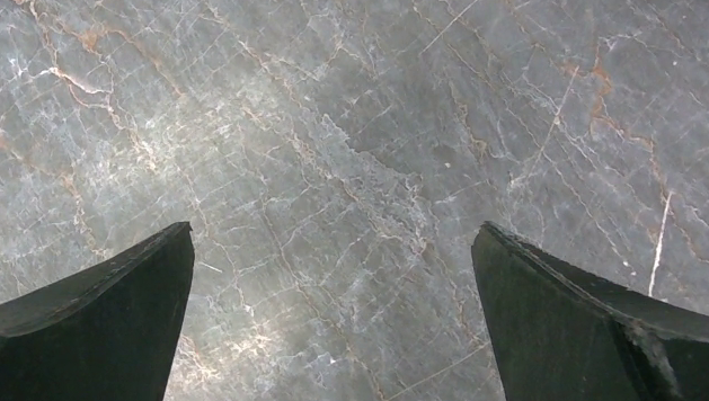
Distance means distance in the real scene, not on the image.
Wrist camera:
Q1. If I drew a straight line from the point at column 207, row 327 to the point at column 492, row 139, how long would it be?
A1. 196 millimetres.

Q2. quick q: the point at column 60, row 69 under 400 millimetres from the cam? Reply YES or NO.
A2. YES.

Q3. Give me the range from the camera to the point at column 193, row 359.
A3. 277 millimetres.

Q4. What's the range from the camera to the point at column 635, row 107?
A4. 287 millimetres.

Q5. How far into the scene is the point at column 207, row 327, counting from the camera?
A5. 277 millimetres.

